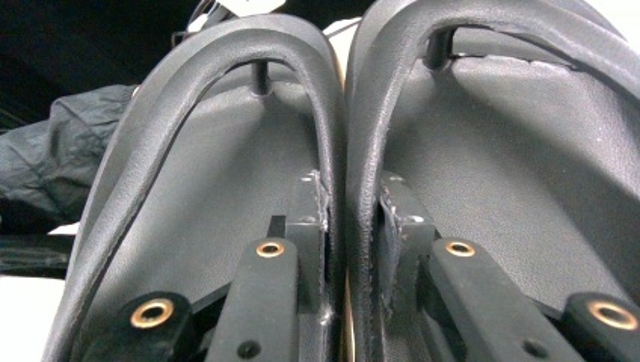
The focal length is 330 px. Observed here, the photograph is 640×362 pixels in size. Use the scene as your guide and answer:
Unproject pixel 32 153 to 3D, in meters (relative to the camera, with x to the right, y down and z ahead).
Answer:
(-0.289, -0.029, 0.329)

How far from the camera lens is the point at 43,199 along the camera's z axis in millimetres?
344

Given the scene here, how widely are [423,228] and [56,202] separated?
0.411 metres

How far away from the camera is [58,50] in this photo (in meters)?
0.810

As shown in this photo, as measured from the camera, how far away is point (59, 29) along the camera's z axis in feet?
2.541

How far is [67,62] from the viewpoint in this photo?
0.840 meters

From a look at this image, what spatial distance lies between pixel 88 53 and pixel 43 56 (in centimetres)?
9.6

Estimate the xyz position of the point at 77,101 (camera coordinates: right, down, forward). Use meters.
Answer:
(-0.238, -0.079, 0.321)

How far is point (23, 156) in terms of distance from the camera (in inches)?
12.93

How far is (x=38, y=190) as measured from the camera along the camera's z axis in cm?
33.8

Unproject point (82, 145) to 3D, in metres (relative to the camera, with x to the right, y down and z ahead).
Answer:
(-0.235, -0.036, 0.324)

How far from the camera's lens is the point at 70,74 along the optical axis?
2.844 feet

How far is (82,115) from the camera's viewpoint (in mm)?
316

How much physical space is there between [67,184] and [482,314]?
1.335 ft

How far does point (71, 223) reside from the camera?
383 millimetres

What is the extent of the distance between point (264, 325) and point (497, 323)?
0.039m

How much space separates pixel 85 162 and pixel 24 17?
67.3 cm
